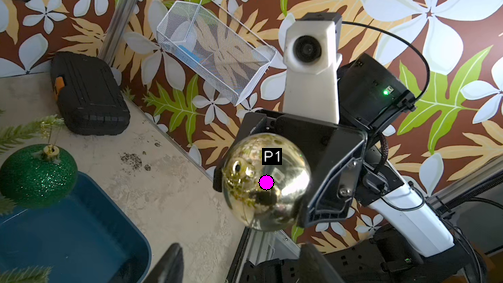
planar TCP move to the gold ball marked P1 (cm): right 1.3, up 0.9
